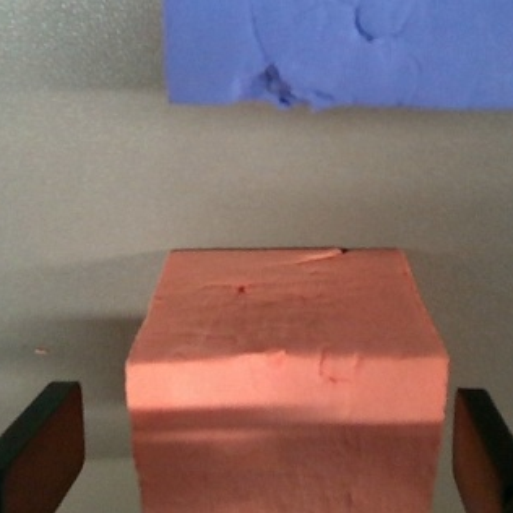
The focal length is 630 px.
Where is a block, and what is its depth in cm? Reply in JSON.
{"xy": [288, 369], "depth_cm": 11.7}
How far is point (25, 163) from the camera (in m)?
0.163
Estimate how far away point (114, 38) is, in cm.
15.5
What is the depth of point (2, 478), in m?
0.114
